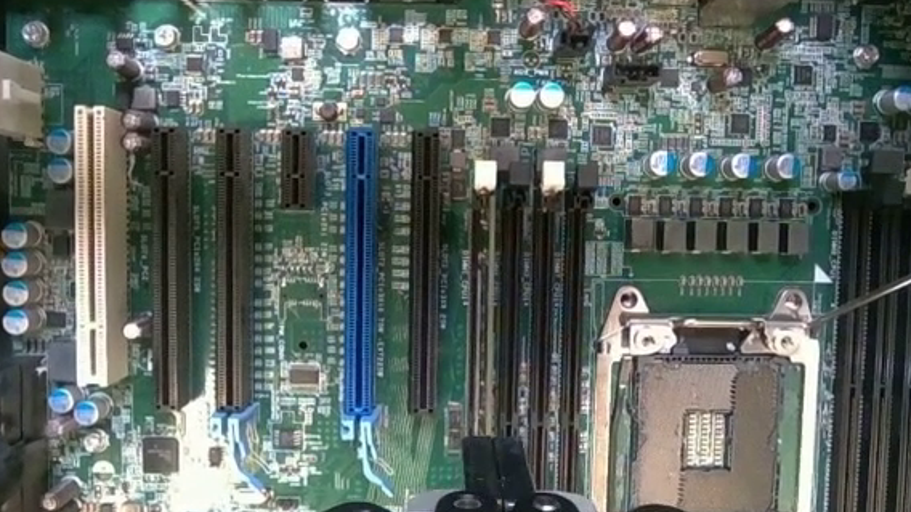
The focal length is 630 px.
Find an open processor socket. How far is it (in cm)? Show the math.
Pixel: (709, 424)
Edges: (594, 419), (817, 422)
Size in the image = sqrt((817 - 594)^2 + (422 - 419)^2) = 223 px
True size ≈ 7.7 cm
Depth = focal length * true size / size in the image = 630 * 7.7 / 223 = 21.8 cm
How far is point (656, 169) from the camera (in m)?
0.202
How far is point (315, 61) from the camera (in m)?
0.204
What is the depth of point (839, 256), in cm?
21.1
